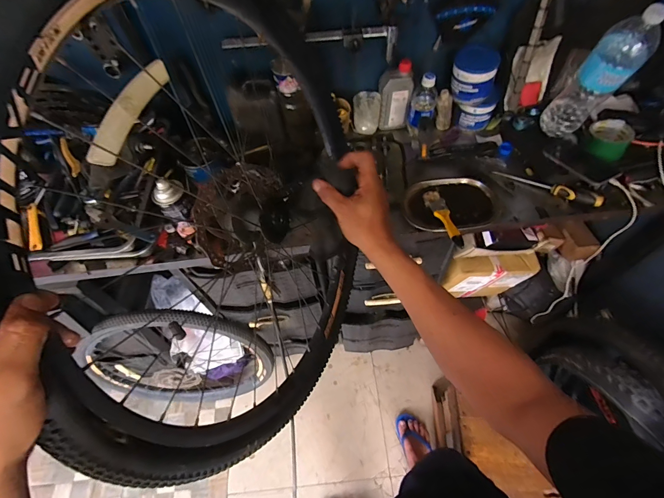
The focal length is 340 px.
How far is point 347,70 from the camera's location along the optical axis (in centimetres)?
83.1

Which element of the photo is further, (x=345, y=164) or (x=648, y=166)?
(x=648, y=166)

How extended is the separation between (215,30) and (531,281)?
1.22 m

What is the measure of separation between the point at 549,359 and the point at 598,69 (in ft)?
2.86

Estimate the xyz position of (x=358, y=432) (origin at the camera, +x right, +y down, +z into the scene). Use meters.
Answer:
(0.103, 0.722, 1.329)

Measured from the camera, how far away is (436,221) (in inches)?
30.17

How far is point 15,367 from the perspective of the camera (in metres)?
0.21

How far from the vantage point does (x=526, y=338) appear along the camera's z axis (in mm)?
1402

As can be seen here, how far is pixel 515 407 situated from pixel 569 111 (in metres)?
0.76

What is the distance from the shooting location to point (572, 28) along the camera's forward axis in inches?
32.93

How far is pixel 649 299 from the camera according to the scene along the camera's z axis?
0.99 meters

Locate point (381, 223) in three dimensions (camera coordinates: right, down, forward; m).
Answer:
(0.063, -0.032, 0.430)

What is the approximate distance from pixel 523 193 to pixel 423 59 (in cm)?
40.5

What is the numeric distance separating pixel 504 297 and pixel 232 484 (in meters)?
1.26

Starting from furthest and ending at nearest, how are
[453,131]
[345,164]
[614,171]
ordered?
1. [453,131]
2. [614,171]
3. [345,164]

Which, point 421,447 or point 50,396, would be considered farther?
point 421,447

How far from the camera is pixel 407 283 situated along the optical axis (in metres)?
0.42

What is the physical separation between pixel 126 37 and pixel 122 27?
0.02 metres

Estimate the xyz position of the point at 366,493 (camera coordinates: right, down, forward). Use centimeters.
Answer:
(12.5, 88.5, 122.6)

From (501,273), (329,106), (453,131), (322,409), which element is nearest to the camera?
(329,106)

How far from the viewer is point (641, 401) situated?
87.4 cm

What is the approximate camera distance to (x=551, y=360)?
3.641ft

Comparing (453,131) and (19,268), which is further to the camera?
(453,131)
